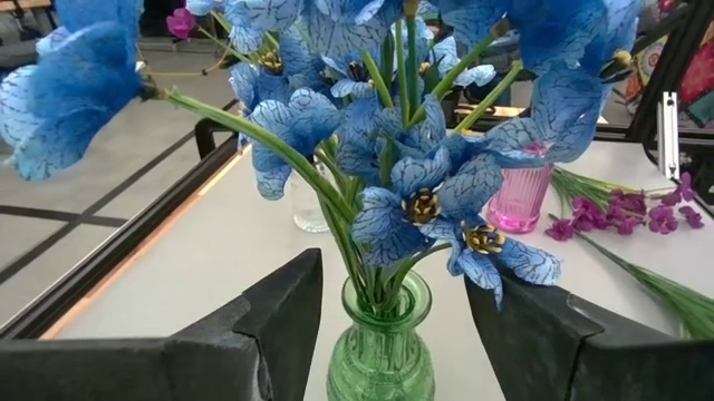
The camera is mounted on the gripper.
Operator: how far the blue veined fabric-like petals at (415,191) from gripper fingers
Round it. Answer in a sentence.
Robot: Measured from the fingertips, the blue veined fabric-like petals at (415,191) is 3 cm away.
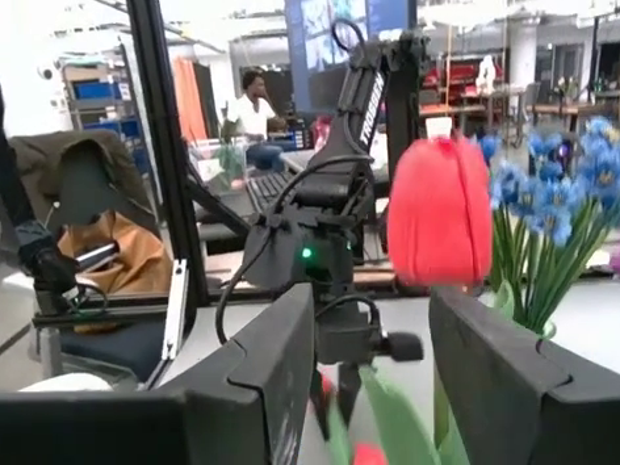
Operator: how far the tulip at (439,212) from gripper fingers
Round it. Answer in a sentence.
Robot: Measured from the fingertips, the tulip at (439,212) is 3 cm away.
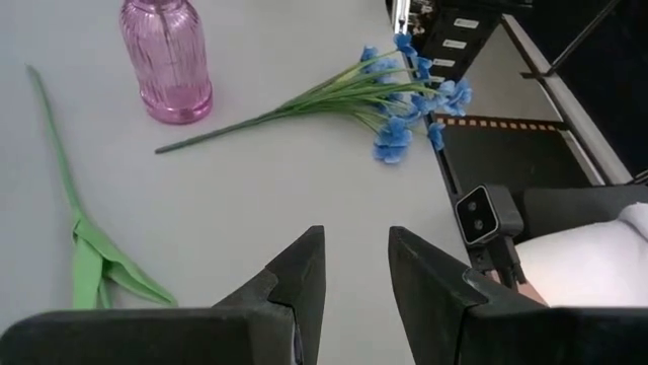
Operator: how far the pink vase from gripper fingers
Round it. Answer in a sentence.
Robot: Measured from the fingertips, the pink vase is 24 cm away.
